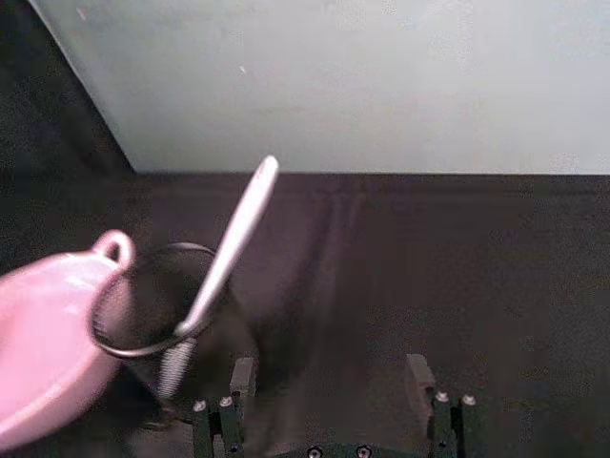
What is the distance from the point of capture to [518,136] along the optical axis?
0.691 meters

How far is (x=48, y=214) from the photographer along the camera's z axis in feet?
1.779

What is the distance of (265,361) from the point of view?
12.31 inches

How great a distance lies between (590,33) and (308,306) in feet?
1.959

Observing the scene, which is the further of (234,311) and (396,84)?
(396,84)

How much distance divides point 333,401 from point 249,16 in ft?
2.157

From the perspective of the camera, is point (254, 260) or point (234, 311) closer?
point (234, 311)

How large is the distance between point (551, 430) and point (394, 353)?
0.110 metres

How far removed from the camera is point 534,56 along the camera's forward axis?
596 millimetres

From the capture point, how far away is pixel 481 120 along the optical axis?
68.8 cm

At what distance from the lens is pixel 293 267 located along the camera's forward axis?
14.85 inches

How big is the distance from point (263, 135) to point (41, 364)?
624 mm

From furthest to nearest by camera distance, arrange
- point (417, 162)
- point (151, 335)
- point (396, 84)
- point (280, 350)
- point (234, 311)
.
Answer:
point (417, 162)
point (396, 84)
point (280, 350)
point (151, 335)
point (234, 311)

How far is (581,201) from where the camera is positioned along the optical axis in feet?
1.188

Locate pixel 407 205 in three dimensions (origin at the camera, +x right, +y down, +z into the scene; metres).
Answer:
(0.111, -0.026, 0.405)

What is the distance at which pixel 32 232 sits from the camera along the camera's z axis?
51.7 centimetres

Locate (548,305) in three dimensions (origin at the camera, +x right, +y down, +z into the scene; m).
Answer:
(0.195, 0.061, 0.297)

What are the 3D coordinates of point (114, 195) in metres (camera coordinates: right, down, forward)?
(-0.276, -0.050, 0.543)

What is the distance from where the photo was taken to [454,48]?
61.8 cm

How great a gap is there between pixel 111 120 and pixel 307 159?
1.662 feet

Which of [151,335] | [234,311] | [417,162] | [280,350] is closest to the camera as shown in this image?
[234,311]

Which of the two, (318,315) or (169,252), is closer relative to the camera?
(169,252)

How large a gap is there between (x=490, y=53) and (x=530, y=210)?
0.371 metres
